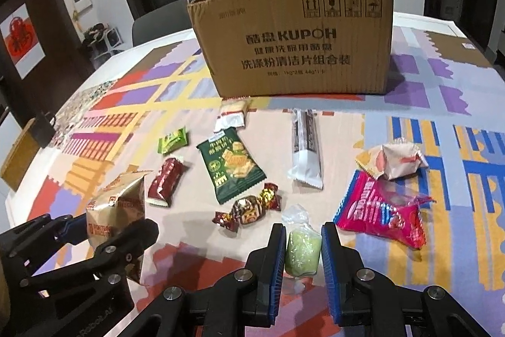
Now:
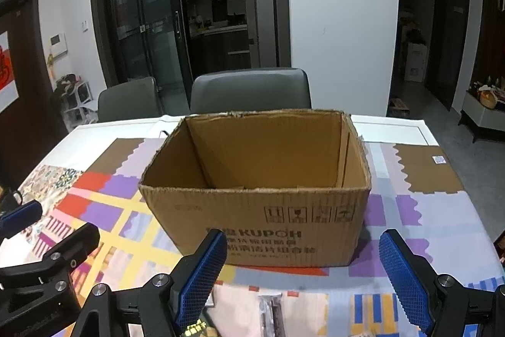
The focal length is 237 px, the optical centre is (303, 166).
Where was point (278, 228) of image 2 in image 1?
[315, 25]
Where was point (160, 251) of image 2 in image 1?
[195, 100]
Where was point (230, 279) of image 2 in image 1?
[264, 106]
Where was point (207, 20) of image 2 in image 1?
out of view
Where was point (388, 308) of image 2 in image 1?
[428, 133]
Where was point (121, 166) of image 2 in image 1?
[160, 61]
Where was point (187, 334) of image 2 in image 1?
[210, 152]
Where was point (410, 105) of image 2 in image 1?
hidden
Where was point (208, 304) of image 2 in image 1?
[238, 125]
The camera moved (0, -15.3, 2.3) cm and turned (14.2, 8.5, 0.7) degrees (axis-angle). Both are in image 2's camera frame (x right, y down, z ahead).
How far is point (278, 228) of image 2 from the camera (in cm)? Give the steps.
Same point in image 1: (315, 25)
Lens distortion: too large to triangulate
Estimated depth ≈ 22.8 cm
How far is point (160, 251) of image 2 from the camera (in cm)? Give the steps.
Same point in image 1: (195, 100)
Lens distortion: too large to triangulate
Estimated depth ≈ 30.5 cm
